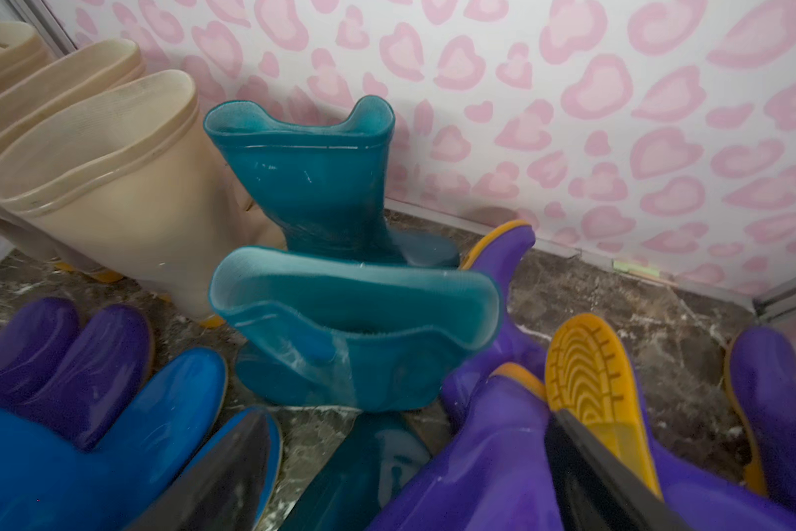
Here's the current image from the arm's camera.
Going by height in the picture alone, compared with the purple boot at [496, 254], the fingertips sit lower.
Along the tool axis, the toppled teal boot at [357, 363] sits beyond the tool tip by 9 centimetres.
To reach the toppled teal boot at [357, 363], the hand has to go left.
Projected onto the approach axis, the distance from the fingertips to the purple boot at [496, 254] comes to 33 centimetres.
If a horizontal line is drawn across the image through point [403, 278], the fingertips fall below it.
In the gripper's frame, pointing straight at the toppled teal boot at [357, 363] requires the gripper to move down.
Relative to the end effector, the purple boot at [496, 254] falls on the right.
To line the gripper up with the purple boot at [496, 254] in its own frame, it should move 12 centimetres right and 13 centimetres down.
